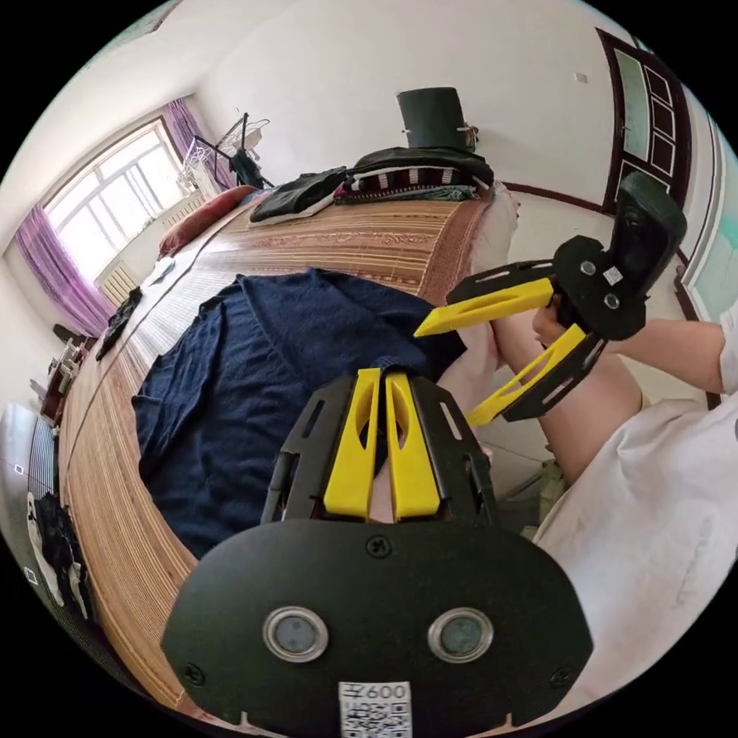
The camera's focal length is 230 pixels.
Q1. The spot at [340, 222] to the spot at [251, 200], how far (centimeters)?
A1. 136.0 cm.

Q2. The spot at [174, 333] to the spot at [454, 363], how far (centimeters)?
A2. 94.0 cm.

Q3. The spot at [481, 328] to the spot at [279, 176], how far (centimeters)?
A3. 523.4 cm.

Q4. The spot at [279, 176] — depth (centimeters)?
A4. 351.2 cm.

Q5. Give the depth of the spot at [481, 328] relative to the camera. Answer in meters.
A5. 0.448 m.

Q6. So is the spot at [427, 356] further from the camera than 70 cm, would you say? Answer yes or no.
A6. No.

